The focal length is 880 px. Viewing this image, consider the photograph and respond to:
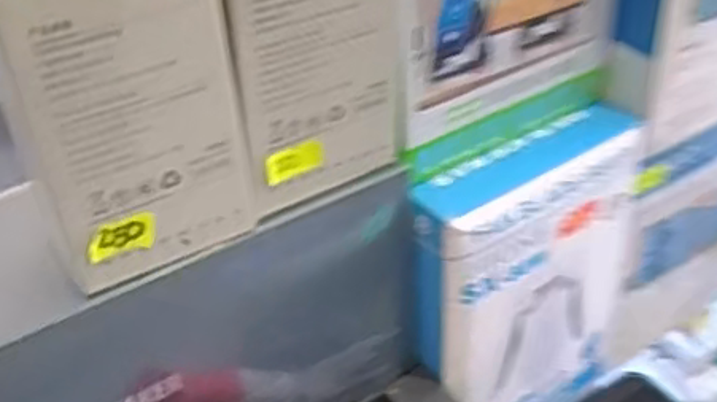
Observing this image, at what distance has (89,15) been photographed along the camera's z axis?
0.24m

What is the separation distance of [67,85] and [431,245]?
0.16m

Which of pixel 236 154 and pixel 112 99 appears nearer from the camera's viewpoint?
pixel 112 99

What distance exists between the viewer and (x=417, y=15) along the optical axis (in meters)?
0.31

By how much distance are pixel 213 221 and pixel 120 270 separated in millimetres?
34

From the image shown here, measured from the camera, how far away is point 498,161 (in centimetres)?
36.2

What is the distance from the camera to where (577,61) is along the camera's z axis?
1.222 ft

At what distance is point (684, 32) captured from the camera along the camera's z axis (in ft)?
1.18

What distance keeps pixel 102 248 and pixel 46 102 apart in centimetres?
5.3

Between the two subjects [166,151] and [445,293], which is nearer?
[166,151]

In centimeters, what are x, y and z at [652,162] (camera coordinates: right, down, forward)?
(13.5, -1.8, 39.8)

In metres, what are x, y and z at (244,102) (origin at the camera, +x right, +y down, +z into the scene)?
(-0.035, -0.030, 0.280)

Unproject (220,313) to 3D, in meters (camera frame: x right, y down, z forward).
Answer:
(-0.085, 0.070, 0.549)

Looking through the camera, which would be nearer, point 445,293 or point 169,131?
point 169,131

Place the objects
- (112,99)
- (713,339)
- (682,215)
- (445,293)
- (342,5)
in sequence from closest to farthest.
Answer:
(112,99)
(342,5)
(445,293)
(682,215)
(713,339)

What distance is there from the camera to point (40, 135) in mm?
249

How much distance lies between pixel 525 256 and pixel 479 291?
2.5cm

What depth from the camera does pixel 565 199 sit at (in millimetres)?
367

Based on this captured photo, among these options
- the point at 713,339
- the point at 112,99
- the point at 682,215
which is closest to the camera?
the point at 112,99

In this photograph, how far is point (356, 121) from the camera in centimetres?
31.2

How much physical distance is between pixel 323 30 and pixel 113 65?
0.07 meters

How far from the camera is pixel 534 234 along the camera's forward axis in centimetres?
36.4
